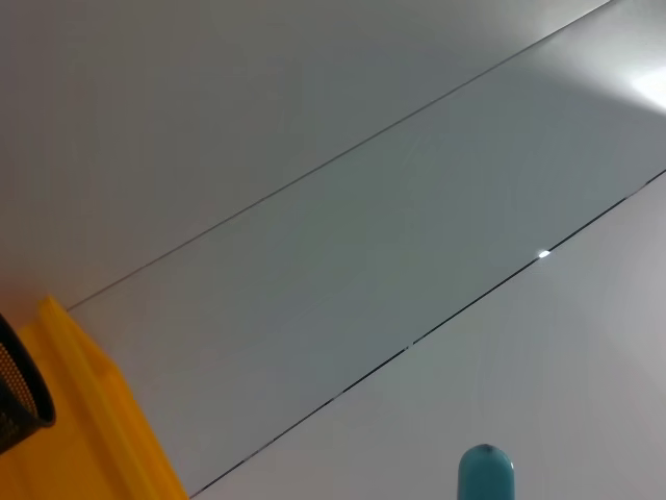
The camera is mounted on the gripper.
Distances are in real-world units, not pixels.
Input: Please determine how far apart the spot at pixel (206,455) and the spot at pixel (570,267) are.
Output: approx 57.7 centimetres
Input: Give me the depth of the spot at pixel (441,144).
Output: Roughly 62.8 centimetres from the viewpoint.
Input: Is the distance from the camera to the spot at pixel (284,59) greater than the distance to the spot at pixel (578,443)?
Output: no
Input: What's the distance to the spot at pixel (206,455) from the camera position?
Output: Roughly 76.1 centimetres from the viewpoint.
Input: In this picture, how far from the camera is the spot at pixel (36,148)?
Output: About 38.8 centimetres.
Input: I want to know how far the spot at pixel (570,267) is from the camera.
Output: Estimated at 93.9 centimetres.
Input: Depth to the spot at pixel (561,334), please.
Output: 87.8 centimetres, roughly.
